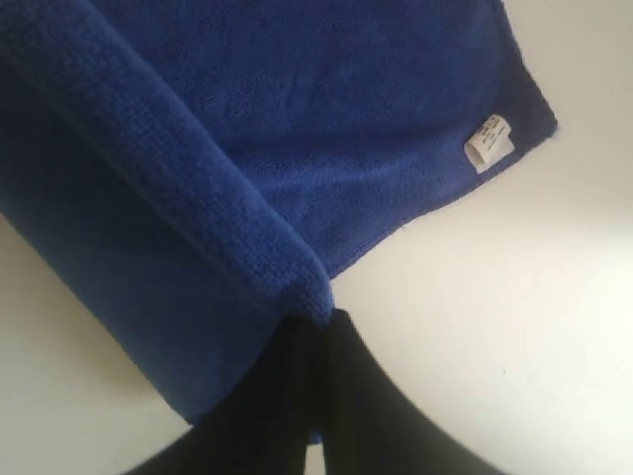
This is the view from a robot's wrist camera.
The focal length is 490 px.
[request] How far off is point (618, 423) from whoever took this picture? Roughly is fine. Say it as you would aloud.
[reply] three hundred twenty-five millimetres
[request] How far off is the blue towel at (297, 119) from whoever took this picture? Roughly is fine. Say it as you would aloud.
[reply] two hundred two millimetres
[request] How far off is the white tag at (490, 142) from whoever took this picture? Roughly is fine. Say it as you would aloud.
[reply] two hundred fifty-four millimetres
